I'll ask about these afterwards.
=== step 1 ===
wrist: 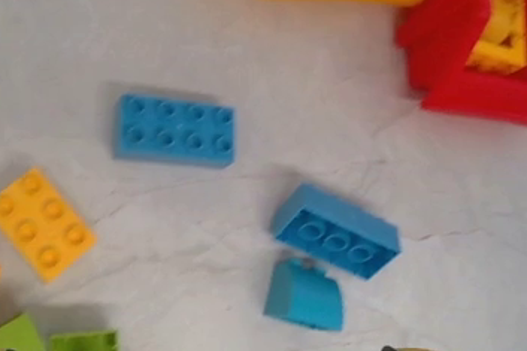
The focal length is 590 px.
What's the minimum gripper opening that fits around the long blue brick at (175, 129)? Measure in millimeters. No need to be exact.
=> 35
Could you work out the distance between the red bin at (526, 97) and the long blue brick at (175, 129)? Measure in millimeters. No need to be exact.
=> 223
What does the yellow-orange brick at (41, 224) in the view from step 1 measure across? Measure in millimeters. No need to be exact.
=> 31
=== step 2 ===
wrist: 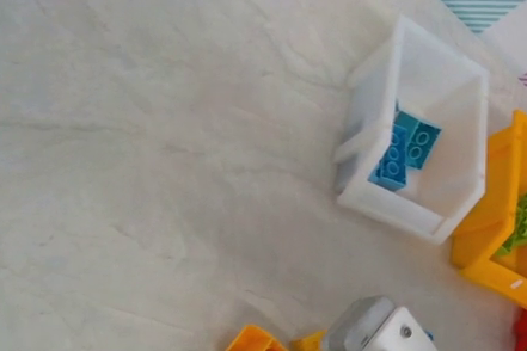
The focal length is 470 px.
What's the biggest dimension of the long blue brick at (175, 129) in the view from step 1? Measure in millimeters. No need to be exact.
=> 65
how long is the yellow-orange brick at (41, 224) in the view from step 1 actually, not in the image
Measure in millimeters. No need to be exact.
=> 48
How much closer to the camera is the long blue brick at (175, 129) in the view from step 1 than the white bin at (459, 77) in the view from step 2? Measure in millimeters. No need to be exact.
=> 162
